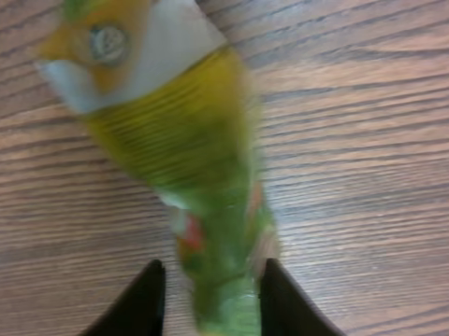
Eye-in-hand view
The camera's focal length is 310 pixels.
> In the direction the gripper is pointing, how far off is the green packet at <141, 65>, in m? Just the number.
0.015
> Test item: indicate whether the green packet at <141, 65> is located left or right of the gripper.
left
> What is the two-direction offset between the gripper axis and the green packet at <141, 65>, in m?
left: 0.017 and up: 0.061
